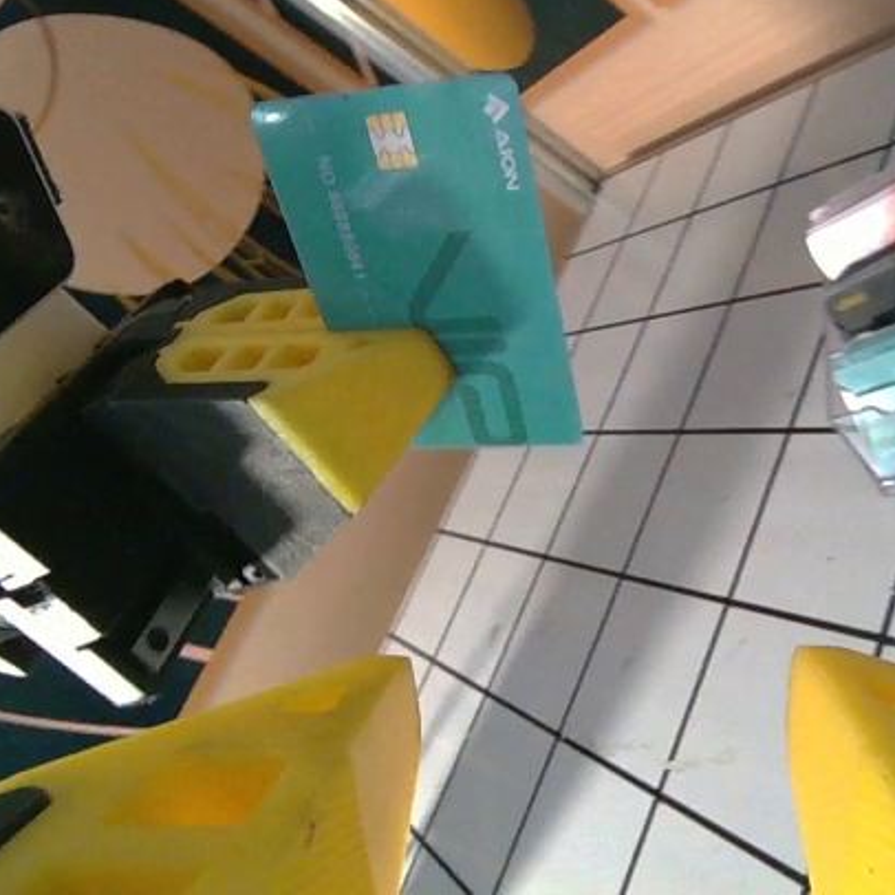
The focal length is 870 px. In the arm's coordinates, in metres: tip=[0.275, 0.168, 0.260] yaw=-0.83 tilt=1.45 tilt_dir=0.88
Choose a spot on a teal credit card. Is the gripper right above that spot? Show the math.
Teal credit card: pixel (406, 184)
Where the gripper would land: right of the picture
Offset right in the picture ~ -0.015 m
Offset up in the picture ~ 0.104 m
Picture right, in the arm's axes = (cos(yaw), sin(yaw)) = (cos(-0.83), sin(-0.83)) = (0.675, -0.738)
Picture up, in the arm's axes = (-sin(yaw), cos(yaw)) = (0.738, 0.675)
Move = offset right * picture right + offset up * picture up = -0.015 * (0.675, -0.738) + 0.104 * (0.738, 0.675) = (0.067, 0.081) m
New position = tip + move = (0.275, 0.168) + (0.067, 0.081) = (0.342, 0.249) m
Length of the move = sqrt(0.067**2 + 0.081**2) = 0.105 m
Lined up (within 0.02 m)? 0.105 >= 0.02, so no
